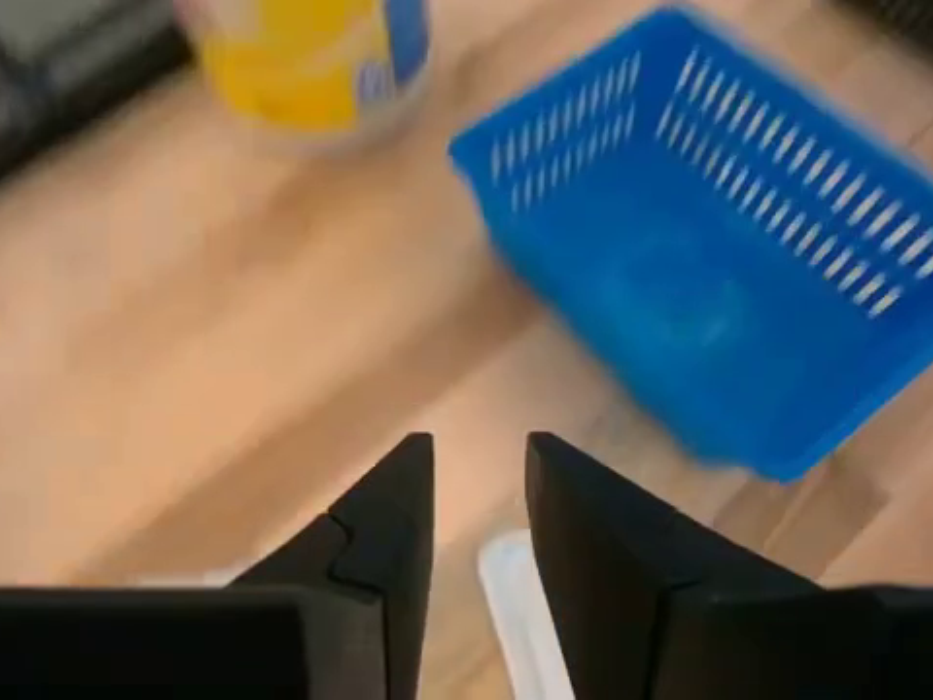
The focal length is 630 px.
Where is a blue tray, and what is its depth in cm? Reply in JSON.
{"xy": [753, 255], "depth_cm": 25.0}
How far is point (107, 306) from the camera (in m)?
0.271
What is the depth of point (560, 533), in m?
0.086
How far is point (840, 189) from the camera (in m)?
0.219
